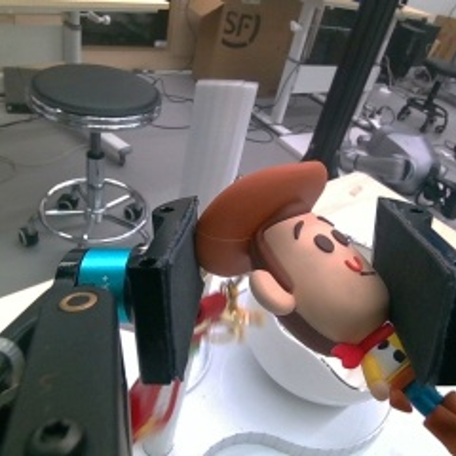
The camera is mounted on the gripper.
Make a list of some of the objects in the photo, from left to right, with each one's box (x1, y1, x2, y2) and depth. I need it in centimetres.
1. black round stool: [19, 65, 162, 247], 95.8 cm
2. cardboard box: [192, 0, 300, 97], 237.9 cm
3. white bowl: [239, 287, 372, 407], 27.6 cm
4. white desk: [255, 0, 431, 135], 223.6 cm

